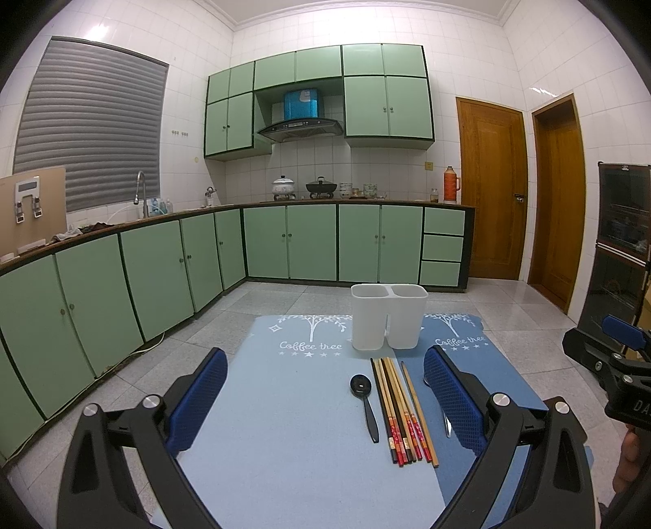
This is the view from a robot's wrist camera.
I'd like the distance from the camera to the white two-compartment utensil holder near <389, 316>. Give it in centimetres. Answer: About 47.4 centimetres
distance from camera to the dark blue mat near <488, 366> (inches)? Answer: About 15.7 inches
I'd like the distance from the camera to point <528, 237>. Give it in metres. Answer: About 2.108 metres
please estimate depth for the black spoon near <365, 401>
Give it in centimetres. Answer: About 35.0 centimetres
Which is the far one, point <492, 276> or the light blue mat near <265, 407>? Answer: Point <492, 276>
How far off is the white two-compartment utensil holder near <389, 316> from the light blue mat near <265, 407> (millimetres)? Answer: About 284 millimetres
